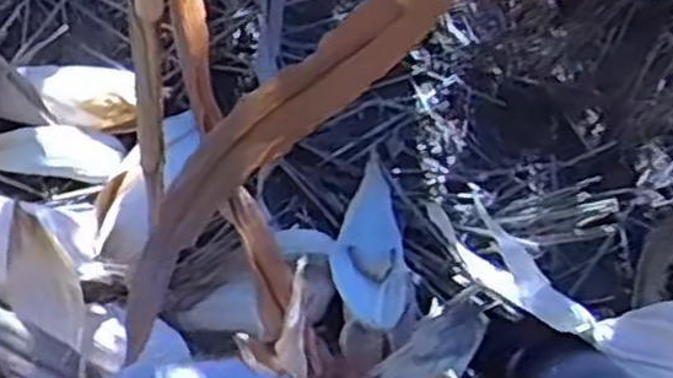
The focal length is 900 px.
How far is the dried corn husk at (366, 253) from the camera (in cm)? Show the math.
Edge pixels: (367, 163), (400, 321)
Physical span ~ 16.5 cm
Apparent span = sqrt((400 - 367)**2 + (321 - 163)**2) = 161 px
Distance = focal length * physical span / apparent span = 900 * 16.5 / 161 = 92.2 cm
